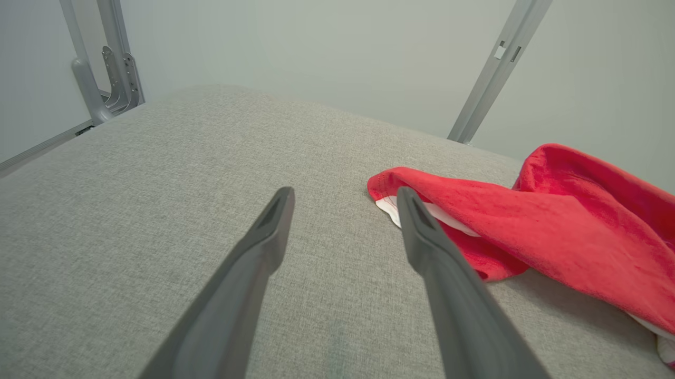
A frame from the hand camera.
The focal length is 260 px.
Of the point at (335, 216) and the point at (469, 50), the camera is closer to the point at (335, 216).
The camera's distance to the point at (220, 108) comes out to 30.8 centimeters.
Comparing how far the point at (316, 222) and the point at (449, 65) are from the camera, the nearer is the point at (316, 222).
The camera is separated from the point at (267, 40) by 58.8 centimeters.
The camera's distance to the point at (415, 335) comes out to 15.5 centimeters.
